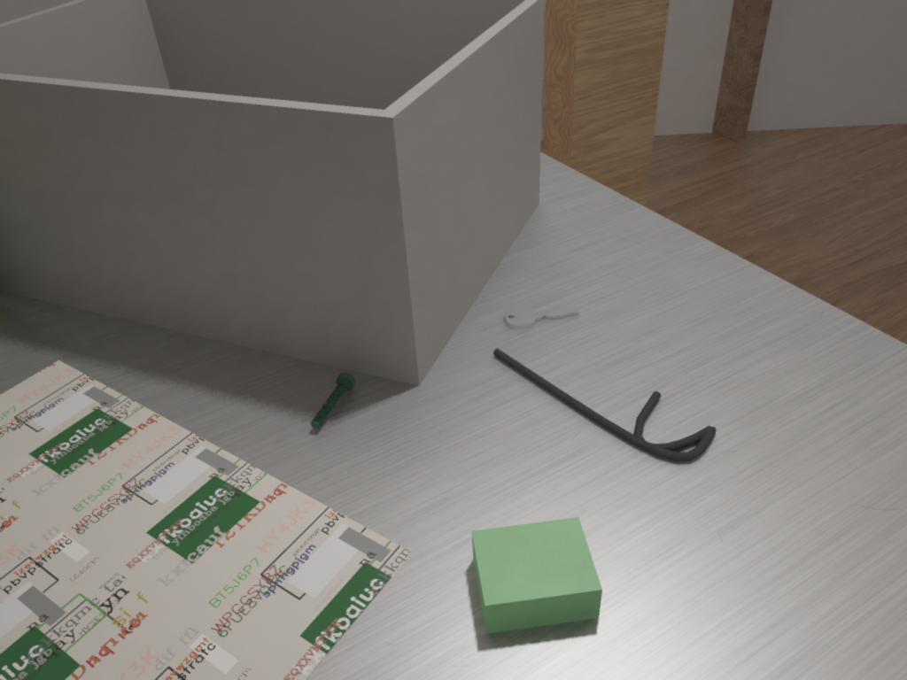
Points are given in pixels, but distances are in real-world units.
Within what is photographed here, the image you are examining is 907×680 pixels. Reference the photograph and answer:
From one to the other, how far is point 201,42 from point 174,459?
431mm

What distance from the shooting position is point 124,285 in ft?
1.68

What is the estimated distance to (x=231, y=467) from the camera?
41.0 centimetres

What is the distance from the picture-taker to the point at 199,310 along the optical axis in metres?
0.50

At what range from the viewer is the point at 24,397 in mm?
468

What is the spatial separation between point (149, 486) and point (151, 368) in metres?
0.11

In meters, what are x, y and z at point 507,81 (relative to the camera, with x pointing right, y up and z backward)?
(0.037, 0.177, -0.507)

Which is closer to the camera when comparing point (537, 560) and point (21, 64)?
point (537, 560)

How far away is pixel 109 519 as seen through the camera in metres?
0.38

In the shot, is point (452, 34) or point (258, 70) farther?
point (258, 70)

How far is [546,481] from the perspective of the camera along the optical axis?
0.39 meters

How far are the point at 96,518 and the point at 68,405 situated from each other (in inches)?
4.12

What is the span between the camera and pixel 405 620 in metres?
0.33

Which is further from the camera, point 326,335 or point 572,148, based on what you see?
point 572,148

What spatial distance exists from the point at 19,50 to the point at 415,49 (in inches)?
12.00

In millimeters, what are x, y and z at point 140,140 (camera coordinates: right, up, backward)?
(-181, 116, -427)

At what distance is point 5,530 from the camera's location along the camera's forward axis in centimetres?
38.1
